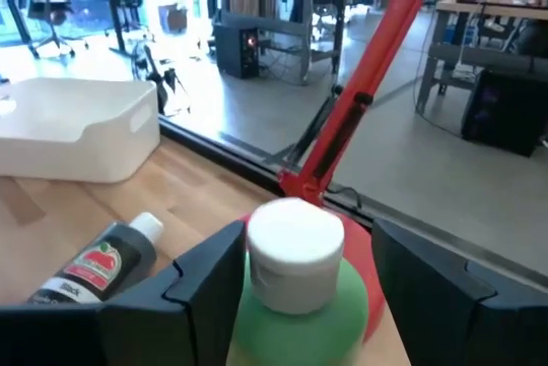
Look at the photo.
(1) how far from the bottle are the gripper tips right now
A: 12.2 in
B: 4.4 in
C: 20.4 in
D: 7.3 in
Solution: D
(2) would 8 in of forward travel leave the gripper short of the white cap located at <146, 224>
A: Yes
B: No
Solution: B
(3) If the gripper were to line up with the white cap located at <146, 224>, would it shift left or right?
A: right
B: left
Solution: B
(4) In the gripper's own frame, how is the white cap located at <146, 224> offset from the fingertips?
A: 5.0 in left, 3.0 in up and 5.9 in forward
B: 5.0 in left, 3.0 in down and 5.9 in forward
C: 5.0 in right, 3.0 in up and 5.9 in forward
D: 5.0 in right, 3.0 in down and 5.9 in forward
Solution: B
